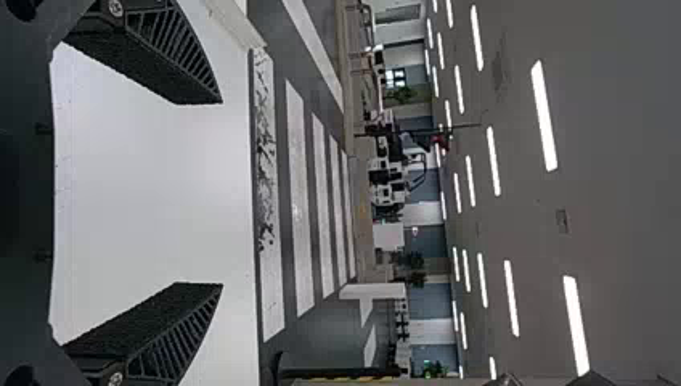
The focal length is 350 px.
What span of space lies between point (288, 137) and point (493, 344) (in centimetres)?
680.4

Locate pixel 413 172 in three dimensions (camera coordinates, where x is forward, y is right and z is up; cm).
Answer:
(1407.3, 272.2, 74.8)

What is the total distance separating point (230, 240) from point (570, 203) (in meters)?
3.845

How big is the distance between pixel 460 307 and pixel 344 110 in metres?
8.883

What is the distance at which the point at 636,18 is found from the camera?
236.4 cm

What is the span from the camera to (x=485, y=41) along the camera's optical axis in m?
6.097

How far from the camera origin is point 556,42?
352.5 centimetres

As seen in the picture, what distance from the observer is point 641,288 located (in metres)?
2.545

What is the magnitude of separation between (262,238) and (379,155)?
7.244 meters

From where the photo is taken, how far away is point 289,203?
10.340 ft

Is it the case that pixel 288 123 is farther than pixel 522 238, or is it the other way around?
pixel 522 238

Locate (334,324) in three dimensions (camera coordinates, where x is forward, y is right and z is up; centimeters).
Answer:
(445.5, -14.2, -169.5)

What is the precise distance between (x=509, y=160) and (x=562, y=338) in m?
2.602

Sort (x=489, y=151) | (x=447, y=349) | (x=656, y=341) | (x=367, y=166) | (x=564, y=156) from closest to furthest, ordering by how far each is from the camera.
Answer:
(x=656, y=341) → (x=564, y=156) → (x=489, y=151) → (x=367, y=166) → (x=447, y=349)

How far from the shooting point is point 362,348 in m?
6.363

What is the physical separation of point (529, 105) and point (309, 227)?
3177 mm

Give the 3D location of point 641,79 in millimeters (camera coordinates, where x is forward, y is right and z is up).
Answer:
(2358, 2016, 763)

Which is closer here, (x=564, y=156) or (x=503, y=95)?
(x=564, y=156)

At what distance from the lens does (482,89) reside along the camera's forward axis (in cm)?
664.0

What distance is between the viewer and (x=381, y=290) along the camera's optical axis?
4957 mm

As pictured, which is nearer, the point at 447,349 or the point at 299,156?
the point at 299,156

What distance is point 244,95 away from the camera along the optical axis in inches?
27.26

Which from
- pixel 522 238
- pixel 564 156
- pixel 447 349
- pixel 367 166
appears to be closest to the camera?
pixel 564 156
